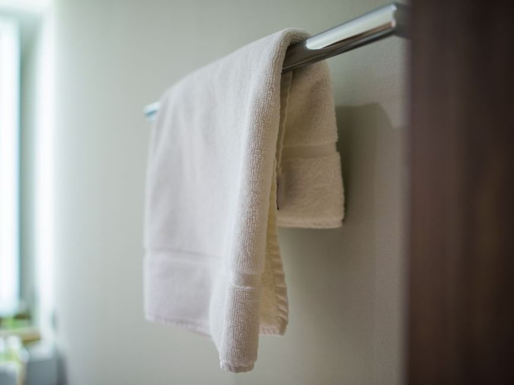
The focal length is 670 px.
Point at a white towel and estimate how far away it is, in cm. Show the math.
Position in the image: (236, 193)
Edges: (222, 366), (274, 34)
Span in the image = √((274 − 222)² + (366 − 34)²) = 336 px
True span ≈ 43.0 cm
Depth = focal length × true span / span in the image = 670 × 43.0 / 336 = 85.7 cm
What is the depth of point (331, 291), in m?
0.880
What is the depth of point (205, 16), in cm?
106.8
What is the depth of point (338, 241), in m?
0.870
